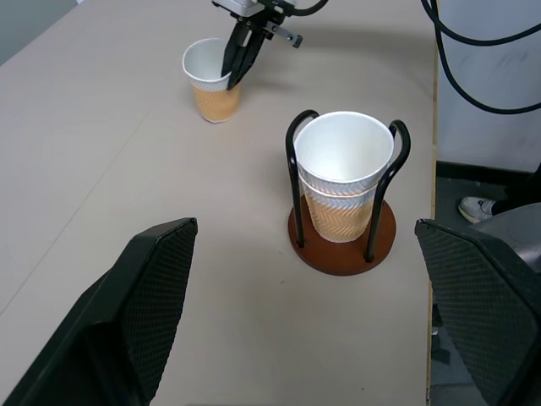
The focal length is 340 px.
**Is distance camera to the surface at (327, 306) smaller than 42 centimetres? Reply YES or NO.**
YES.

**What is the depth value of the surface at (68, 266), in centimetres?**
36.3 centimetres.

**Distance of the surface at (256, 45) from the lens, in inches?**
15.2 inches.

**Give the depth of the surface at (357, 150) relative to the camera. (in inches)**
10.8 inches.

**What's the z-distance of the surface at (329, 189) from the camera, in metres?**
0.241 metres.

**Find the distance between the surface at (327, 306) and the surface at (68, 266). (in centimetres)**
28.2 centimetres.

